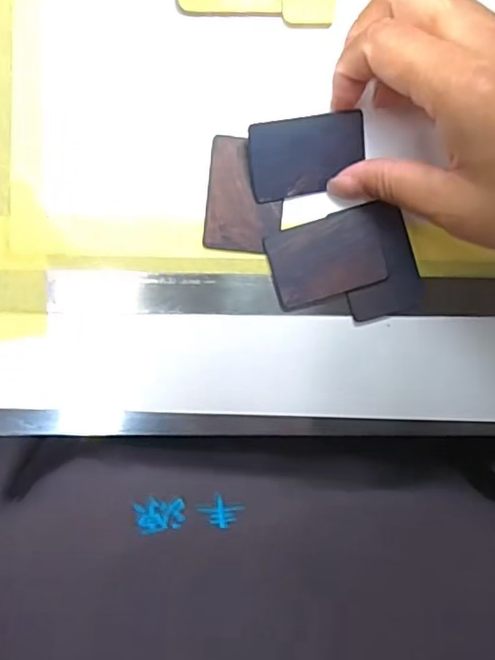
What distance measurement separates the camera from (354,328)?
27.7 cm

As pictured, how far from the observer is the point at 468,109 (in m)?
0.20

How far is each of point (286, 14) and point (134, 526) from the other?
8.59 inches

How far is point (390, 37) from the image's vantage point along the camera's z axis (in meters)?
0.21

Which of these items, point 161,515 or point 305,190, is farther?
point 305,190

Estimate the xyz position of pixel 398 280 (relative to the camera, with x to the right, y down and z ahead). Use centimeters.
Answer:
(7.0, -2.3, 27.4)

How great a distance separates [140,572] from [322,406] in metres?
0.11

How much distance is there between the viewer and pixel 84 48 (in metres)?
0.25

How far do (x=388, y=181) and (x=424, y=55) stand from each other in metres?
0.05

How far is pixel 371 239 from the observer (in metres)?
0.27

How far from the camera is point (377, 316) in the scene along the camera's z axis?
0.907 feet

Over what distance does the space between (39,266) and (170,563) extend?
13.8cm

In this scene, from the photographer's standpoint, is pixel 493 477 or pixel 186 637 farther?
pixel 493 477

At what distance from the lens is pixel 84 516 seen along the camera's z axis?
0.717ft

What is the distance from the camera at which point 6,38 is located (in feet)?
0.82

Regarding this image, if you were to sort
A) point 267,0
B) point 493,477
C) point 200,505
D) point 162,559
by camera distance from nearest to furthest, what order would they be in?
point 162,559, point 200,505, point 267,0, point 493,477

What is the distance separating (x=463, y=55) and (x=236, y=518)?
0.18 metres

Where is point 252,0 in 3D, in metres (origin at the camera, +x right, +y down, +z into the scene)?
(0.002, -0.147, 0.249)

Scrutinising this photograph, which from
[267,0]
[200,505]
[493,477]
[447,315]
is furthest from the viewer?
[493,477]

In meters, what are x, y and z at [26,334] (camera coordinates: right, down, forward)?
(-0.099, 0.001, 0.267)

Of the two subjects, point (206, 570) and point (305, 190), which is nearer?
point (206, 570)

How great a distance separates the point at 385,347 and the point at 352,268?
0.04 metres

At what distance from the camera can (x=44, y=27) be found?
24.9cm
